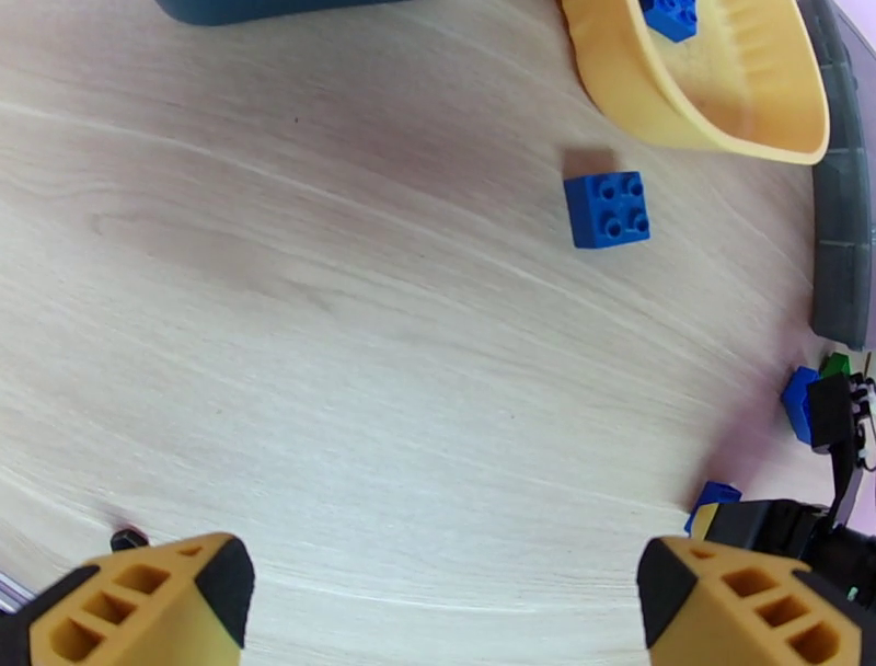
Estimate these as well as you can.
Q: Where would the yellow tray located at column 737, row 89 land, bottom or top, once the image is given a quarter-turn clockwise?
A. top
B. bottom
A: B
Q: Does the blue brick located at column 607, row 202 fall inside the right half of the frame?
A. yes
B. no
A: A
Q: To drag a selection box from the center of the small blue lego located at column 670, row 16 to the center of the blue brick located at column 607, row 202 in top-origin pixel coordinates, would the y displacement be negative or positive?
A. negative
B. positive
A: B
